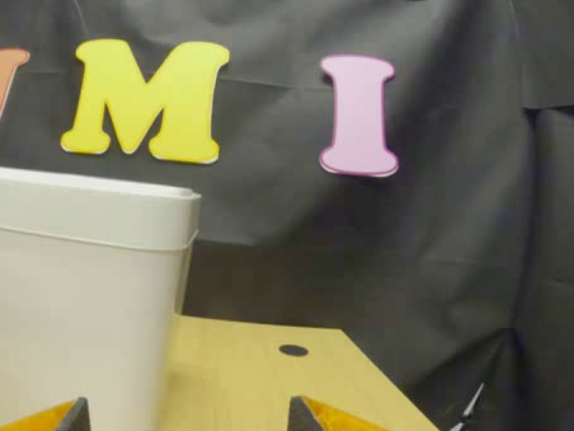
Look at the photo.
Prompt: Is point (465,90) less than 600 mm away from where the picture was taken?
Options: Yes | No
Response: No

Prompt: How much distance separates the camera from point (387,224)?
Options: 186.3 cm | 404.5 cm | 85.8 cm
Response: 85.8 cm

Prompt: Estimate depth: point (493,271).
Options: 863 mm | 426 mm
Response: 863 mm

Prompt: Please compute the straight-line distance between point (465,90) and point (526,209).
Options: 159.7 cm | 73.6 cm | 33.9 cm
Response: 33.9 cm

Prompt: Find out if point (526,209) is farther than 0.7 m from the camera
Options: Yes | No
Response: Yes

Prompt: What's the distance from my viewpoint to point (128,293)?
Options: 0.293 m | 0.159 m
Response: 0.293 m

